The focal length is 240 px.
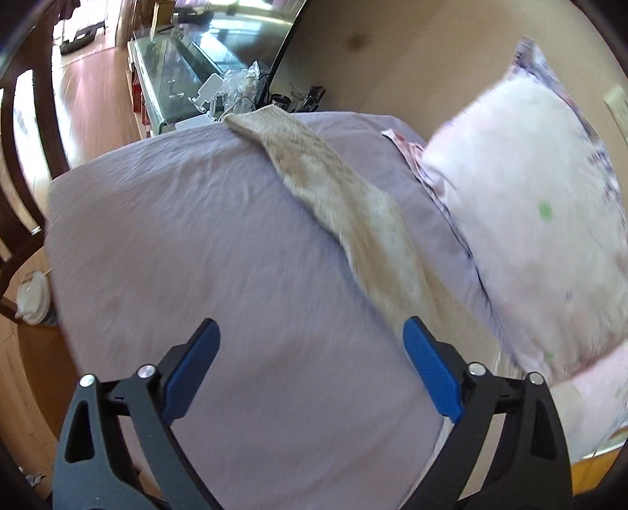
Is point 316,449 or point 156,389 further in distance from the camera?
point 316,449

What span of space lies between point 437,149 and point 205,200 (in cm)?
32.9

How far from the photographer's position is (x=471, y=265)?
1.017 feet

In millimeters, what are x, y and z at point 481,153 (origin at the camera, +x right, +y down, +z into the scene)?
(235, -146, 258)

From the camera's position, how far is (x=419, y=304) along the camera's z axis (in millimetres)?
225

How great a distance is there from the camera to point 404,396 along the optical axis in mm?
187

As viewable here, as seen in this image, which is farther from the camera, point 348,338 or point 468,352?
point 468,352

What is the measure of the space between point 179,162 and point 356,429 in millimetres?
277

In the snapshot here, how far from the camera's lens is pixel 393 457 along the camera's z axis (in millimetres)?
157

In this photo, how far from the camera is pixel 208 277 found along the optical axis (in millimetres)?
163

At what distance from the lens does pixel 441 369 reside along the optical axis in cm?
7.6

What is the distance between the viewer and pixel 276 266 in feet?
0.62

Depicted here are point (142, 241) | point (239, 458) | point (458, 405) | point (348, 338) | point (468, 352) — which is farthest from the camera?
point (468, 352)

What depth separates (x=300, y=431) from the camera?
0.471 ft

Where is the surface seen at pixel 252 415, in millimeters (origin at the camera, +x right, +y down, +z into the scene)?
(-42, 108, 136)

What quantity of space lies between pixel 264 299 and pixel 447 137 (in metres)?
0.34

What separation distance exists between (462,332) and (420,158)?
10.46 inches

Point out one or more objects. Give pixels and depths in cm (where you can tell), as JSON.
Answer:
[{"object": "beige wall", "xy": [392, 51]}, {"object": "lidded cup", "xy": [35, 297]}, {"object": "lilac bed sheet", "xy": [196, 243], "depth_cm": 16.7}, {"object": "long beige knitted garment", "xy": [353, 212], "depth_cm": 23.7}, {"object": "glass-topped cabinet", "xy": [188, 74]}]
